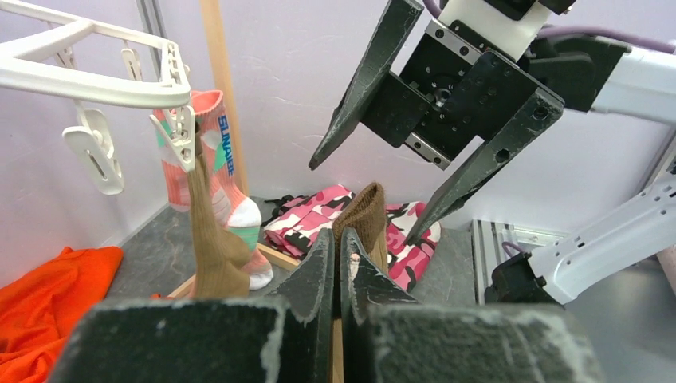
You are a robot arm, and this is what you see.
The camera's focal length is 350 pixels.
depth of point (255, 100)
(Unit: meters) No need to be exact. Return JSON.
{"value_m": 0.77}
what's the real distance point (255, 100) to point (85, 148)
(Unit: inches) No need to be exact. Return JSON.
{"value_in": 24}
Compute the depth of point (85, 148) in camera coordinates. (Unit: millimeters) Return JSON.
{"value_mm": 197}
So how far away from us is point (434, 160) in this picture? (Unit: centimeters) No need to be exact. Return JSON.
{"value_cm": 28}
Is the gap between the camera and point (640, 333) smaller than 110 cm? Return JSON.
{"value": true}
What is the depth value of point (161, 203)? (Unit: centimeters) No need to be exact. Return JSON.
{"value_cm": 83}
